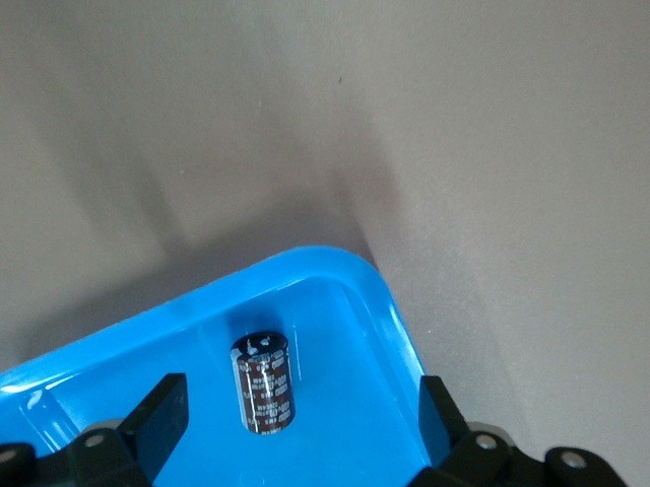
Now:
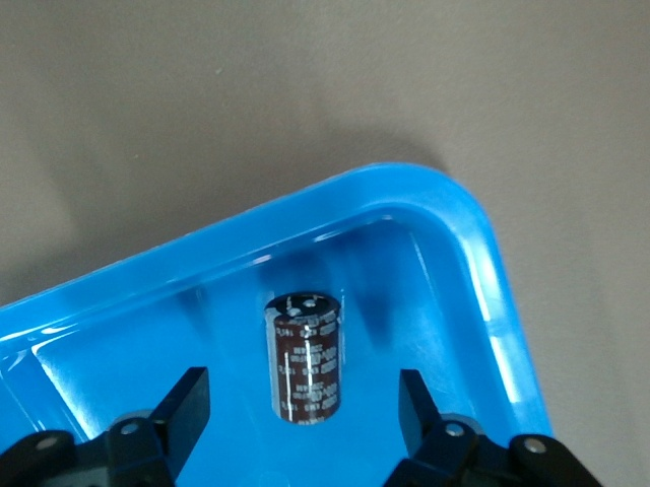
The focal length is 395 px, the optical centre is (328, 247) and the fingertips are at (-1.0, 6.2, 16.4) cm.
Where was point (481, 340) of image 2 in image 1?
[395, 365]
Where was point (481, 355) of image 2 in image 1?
[398, 375]
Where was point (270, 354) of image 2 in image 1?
[237, 384]
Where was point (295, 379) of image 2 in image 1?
[256, 402]
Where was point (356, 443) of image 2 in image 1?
[313, 445]
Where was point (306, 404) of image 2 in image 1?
[266, 419]
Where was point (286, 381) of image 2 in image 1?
[251, 403]
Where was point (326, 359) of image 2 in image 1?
[278, 385]
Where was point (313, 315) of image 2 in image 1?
[266, 353]
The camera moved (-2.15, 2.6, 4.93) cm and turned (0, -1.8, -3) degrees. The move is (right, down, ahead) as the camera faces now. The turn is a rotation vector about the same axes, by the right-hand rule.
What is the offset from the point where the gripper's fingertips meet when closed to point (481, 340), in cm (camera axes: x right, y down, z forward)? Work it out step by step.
In image 1: (395, 365)
Lens distortion: small
Corrected for the turn = (395, 365) rotated by (0, 1.8, 3) degrees = (402, 369)
Disparity in x = 402 − 481 = -79 px
Pixels from centre = 402 − 328 = 74 px
Depth = (focal length × move right − pixels from centre × move ahead) / disparity = (395 × (-2.15) − 74 × 4.93) / (-79) = (-849.25 − 364.82) / (-79) = -1214.07 / (-79) = 15.4 cm
Right of the camera = (x − centre x) × depth / focal length = (481 − 328) × 15.4 / 395 = 6.0 cm
Down from the camera = (y − centre y) × depth / focal length = (340 − 247) × 15.4 / 395 = 3.6 cm
From the fingertips = (right, down, depth) − fingertips = (6.0, 3.6, 15.4) − (-1.0, 6.2, 16.4) = (7.0, -2.6, -1.0) cm
If I closed now, would that point be between the fingertips? no
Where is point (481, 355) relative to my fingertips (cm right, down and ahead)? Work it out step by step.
In image 1: (398, 375)
Lens distortion: small
Corrected for the turn = (398, 375) rotated by (0, 1.8, 3) degrees = (404, 380)
Disparity in x = 404 − 481 = -77 px
Pixels from centre = 404 − 328 = 76 px
Depth = (focal length × move right − pixels from centre × move ahead) / disparity = (395 × (-2.15) − 76 × 4.93) / (-77) = (-849.25 − 374.68) / (-77) = -1223.93 / (-77) = 15.9 cm
Right of the camera = (x − centre x) × depth / focal length = (481 − 328) × 15.9 / 395 = 6.2 cm
Down from the camera = (y − centre y) × depth / focal length = (355 − 247) × 15.9 / 395 = 4.3 cm
From the fingertips = (right, down, depth) − fingertips = (6.2, 4.3, 15.9) − (-1.0, 6.2, 16.4) = (7.2, -1.9, -0.5) cm
If I closed now, would that point be between the fingertips? no
